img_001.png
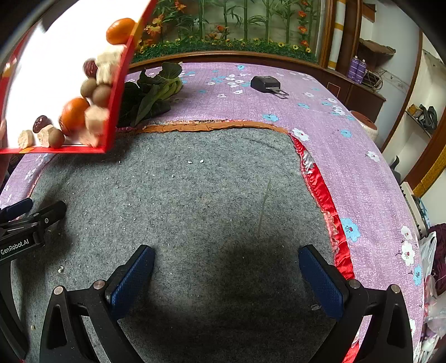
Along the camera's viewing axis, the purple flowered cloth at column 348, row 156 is 179 mm out.
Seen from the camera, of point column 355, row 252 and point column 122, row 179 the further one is point column 122, row 179.
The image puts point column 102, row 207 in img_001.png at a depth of 131 mm.
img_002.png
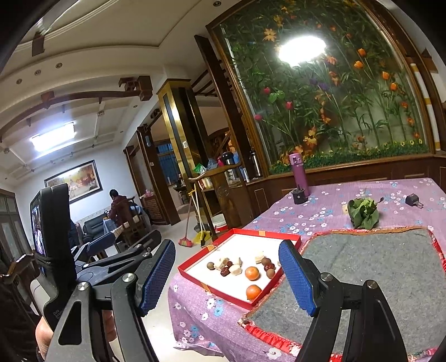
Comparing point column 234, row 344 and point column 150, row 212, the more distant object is point column 150, row 212.
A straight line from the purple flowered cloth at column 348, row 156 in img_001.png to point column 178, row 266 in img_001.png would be 231 mm long.
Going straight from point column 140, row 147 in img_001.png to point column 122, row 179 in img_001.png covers 46 mm.
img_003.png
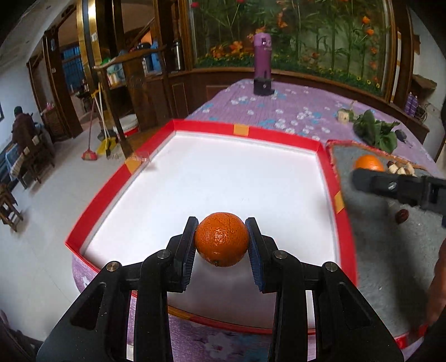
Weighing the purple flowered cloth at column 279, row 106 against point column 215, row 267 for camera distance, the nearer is point column 215, row 267.
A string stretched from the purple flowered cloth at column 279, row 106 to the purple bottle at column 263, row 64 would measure 216 mm.
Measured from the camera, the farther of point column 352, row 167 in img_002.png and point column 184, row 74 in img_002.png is point column 184, row 74 in img_002.png.
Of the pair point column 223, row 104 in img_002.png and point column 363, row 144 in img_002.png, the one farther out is point column 223, row 104 in img_002.png.
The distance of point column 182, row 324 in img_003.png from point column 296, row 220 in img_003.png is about 148 mm.
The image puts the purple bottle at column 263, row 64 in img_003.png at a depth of 495 mm.
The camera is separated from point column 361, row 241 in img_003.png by 134 mm.
